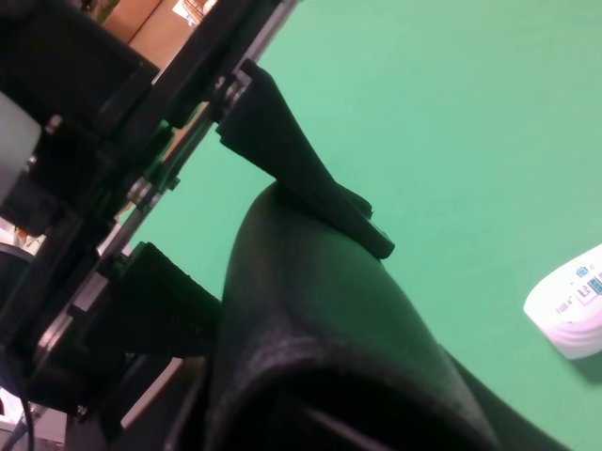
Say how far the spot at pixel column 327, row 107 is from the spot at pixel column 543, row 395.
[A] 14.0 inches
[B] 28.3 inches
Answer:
A
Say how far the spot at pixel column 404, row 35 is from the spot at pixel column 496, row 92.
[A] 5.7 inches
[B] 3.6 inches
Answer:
A
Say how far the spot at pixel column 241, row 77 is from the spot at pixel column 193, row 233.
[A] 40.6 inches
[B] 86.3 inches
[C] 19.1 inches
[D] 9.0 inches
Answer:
C
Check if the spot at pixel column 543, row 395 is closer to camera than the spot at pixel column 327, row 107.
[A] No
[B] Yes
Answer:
B
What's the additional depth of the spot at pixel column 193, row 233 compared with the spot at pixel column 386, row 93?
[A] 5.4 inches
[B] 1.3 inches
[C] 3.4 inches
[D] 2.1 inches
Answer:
C
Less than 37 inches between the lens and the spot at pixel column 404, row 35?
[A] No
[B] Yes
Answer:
B
